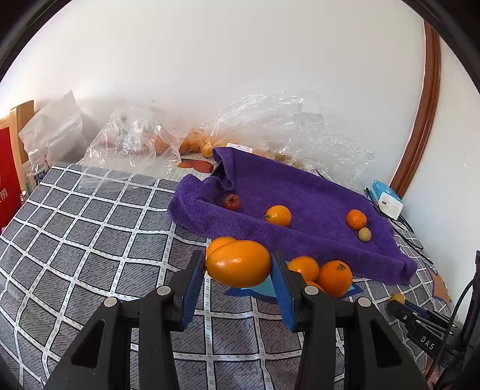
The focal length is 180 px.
### Judging by the image, how wide do you think the large oval orange fruit @ (240, 264) is? Answer in cm. Use a full sentence.
The large oval orange fruit @ (240, 264) is roughly 4 cm across.

### Range to the small red fruit @ (232, 201)? Answer in cm. Use a full sentence.
From the viewpoint of this photo, the small red fruit @ (232, 201) is 23 cm away.

### Identify whichever of the large oval orange fruit @ (240, 264) and the purple towel @ (312, 207) lies farther from the camera. Use a full sentence.
Of the large oval orange fruit @ (240, 264) and the purple towel @ (312, 207), the more remote from the camera is the purple towel.

